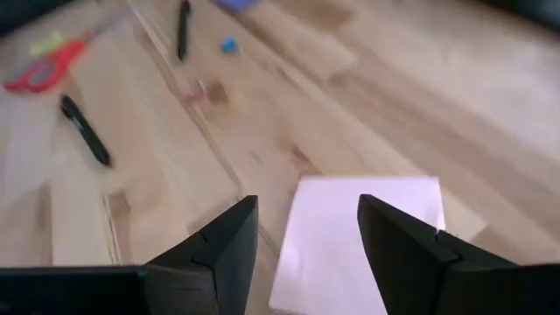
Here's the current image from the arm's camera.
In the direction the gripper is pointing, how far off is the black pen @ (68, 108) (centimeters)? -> Counting only the direction the gripper points, the black pen @ (68, 108) is ahead of the jaw tips by 19.6 cm.
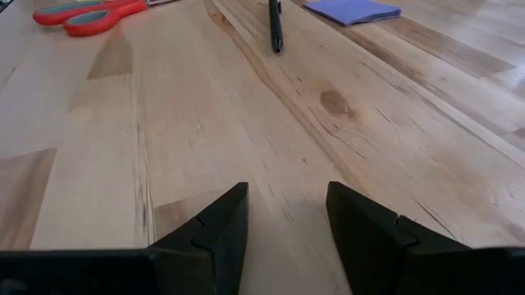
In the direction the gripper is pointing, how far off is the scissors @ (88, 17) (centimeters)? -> Counting only the direction the gripper points, the scissors @ (88, 17) is ahead of the jaw tips by 18.6 cm.
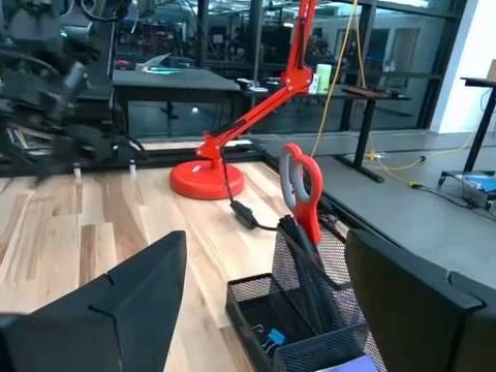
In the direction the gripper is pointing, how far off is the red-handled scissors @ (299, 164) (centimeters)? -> Counting only the direction the gripper points, the red-handled scissors @ (299, 164) is ahead of the jaw tips by 24.2 cm.
